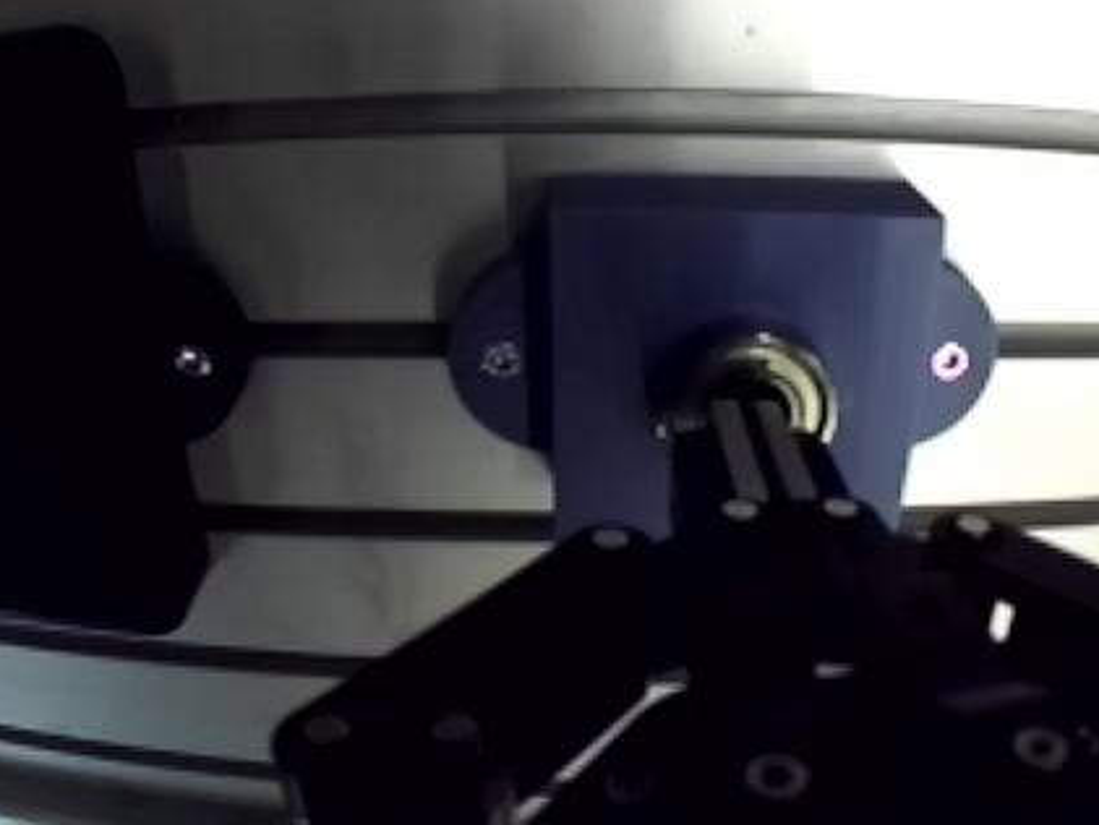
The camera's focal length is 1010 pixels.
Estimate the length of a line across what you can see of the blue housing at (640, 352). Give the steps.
Actual size ≈ 11.9 cm
Opposite edges: (445, 358), (996, 343)
Size in the image = √((996 - 445)² + (358 - 343)²) = 551 px
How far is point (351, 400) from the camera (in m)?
0.23
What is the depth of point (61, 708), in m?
0.28
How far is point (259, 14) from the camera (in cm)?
18.6
